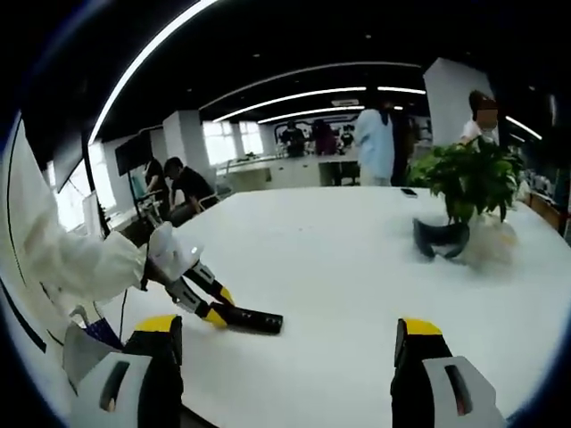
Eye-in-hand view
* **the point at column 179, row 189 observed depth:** 2.03 m
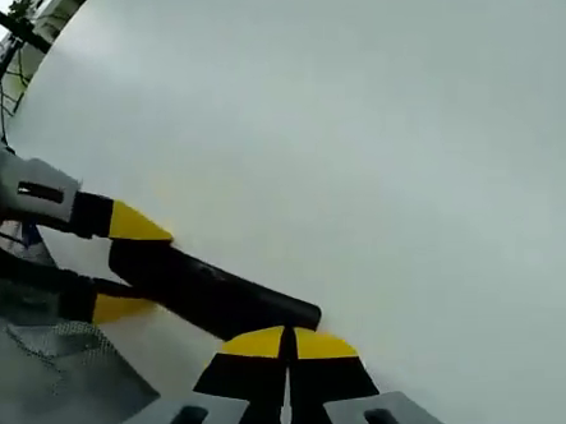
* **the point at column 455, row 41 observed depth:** 0.13 m
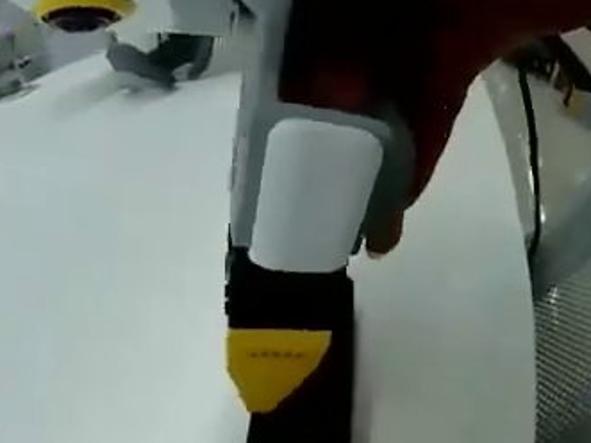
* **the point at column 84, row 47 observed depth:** 1.99 m
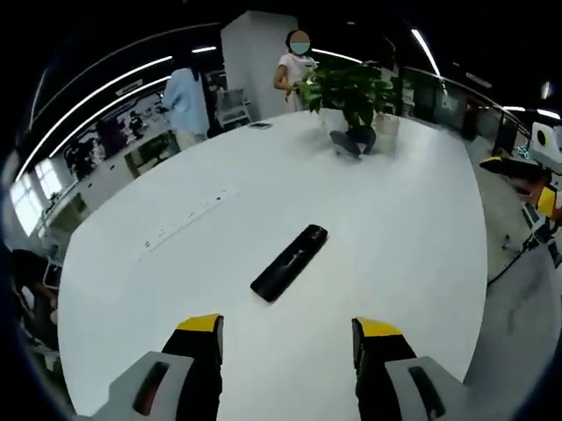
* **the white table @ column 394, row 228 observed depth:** 0.31 m
